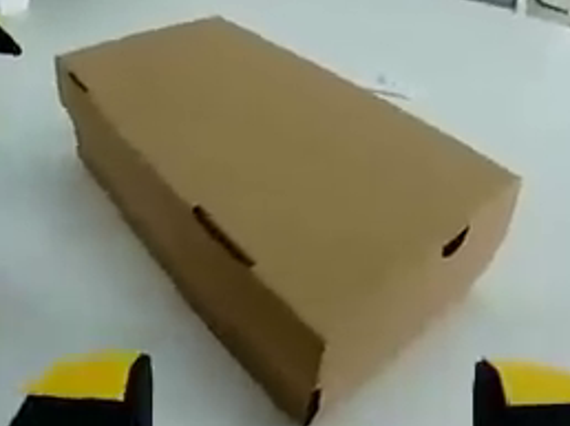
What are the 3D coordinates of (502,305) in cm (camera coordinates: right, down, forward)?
(14.5, 6.6, 28.8)

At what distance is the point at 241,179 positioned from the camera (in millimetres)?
215

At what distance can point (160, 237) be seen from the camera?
25.9 centimetres

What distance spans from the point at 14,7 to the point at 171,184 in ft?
2.368

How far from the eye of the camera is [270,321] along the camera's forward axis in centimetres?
18.2

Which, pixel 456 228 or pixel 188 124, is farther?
pixel 188 124

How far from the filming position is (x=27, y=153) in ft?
1.221

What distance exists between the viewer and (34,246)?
0.293 metres

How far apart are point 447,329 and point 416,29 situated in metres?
0.584

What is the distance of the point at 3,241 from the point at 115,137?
0.134 metres

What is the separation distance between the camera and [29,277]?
0.896 ft

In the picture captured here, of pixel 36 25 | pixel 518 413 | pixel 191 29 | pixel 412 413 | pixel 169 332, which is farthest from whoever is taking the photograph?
pixel 36 25

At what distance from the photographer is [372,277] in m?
0.175

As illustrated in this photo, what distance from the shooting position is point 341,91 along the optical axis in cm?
29.1

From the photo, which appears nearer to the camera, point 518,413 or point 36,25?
point 518,413

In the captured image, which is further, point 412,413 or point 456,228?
point 412,413

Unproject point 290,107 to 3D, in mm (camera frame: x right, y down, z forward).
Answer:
(3, -62, 271)

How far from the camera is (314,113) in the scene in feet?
0.872

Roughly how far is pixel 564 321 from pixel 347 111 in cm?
20.8

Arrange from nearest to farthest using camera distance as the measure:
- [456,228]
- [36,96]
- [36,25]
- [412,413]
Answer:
1. [456,228]
2. [412,413]
3. [36,96]
4. [36,25]

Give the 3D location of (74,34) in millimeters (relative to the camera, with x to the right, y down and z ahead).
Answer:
(-309, -251, 593)

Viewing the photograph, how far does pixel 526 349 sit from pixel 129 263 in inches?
10.25
